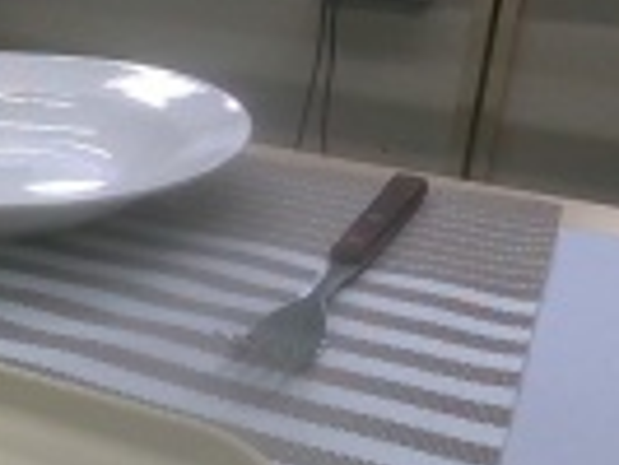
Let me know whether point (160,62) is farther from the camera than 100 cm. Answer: Yes
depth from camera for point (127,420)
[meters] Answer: Around 0.252 m
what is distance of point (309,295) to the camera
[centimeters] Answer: Around 35.0 cm
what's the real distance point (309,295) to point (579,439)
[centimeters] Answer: Around 10.2 cm
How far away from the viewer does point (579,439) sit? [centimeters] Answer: Around 28.8 cm
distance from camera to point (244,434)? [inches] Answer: Around 10.7 in
